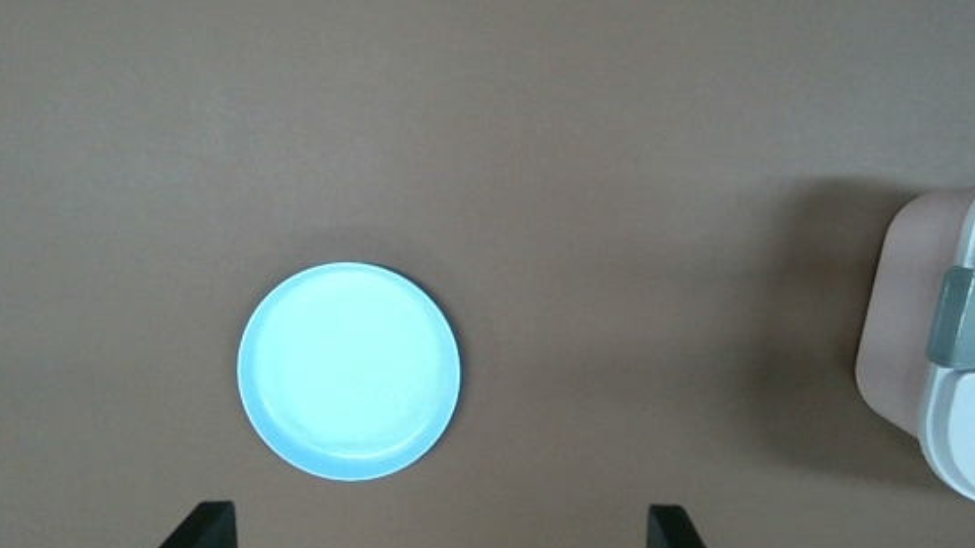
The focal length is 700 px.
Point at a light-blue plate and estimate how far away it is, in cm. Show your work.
Position in the image: (351, 371)
Opposite edges: (237, 371), (460, 371)
Size in pixels = 460 - 237 = 223 px
True size ~ 18.7 cm
Depth = focal length * true size / size in pixels = 700 * 18.7 / 223 = 58.7 cm
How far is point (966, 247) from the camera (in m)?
0.444
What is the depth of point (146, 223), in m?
0.586
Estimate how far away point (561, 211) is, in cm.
58.7
